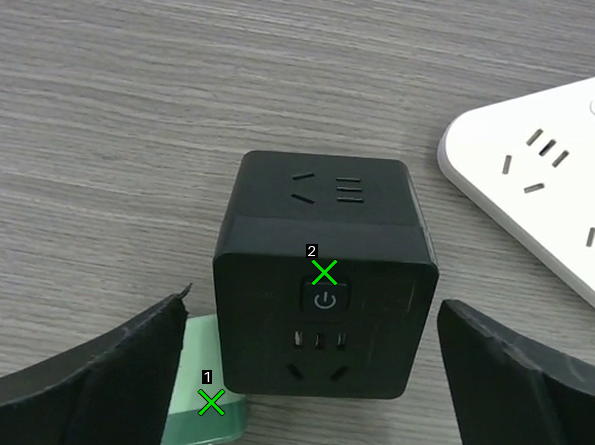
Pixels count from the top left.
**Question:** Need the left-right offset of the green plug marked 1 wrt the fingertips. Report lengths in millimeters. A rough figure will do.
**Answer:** 37 millimetres left

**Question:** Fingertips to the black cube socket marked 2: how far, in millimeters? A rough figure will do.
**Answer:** 31 millimetres

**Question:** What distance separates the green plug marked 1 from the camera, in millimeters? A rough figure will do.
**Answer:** 159 millimetres

